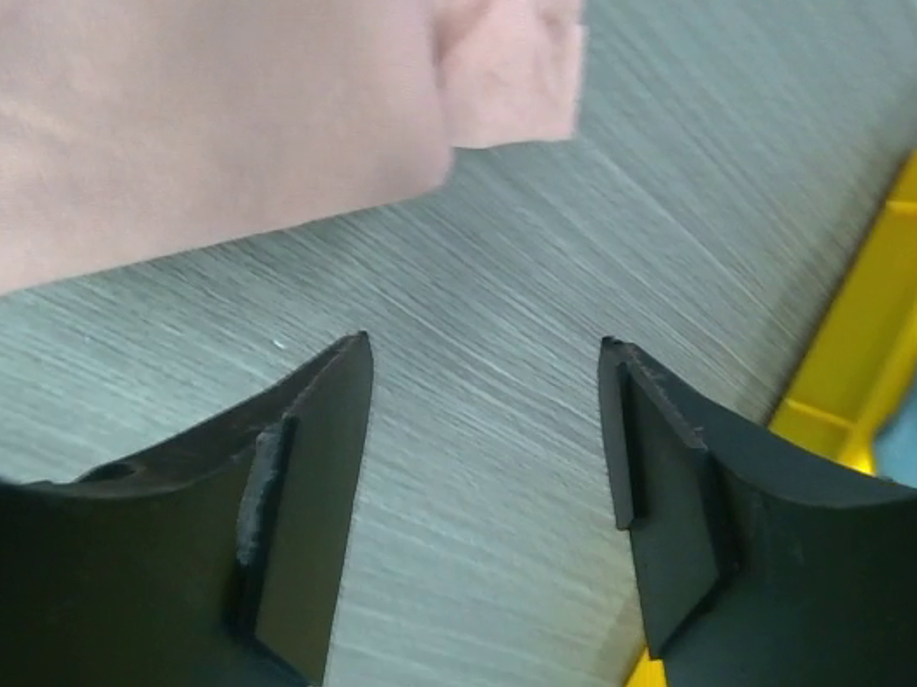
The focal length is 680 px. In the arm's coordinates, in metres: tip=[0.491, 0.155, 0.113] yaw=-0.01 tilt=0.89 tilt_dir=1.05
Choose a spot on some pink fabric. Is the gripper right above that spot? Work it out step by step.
Pink fabric: at (205, 51)
Spot straight below the gripper: (347, 295)
Gap right in the image ≈ -0.048 m
Gap up in the image ≈ 0.070 m
Image right, in the arm's axes = (cos(yaw), sin(yaw)) = (cos(-0.01), sin(-0.01)) = (1.000, -0.010)
Image up, in the arm's axes = (-sin(yaw), cos(yaw)) = (0.010, 1.000)
Move = gap right × image right + gap up × image up = -0.048 × (1.000, -0.010) + 0.070 × (0.010, 1.000) = (-0.047, 0.070) m
Target = tip + move = (0.491, 0.155) + (-0.047, 0.070) = (0.444, 0.225) m
Length of the move = √((-0.047)² + 0.070²) = 0.084 m
Lined up (within 0.02 m)? 0.084 ≥ 0.02, so no
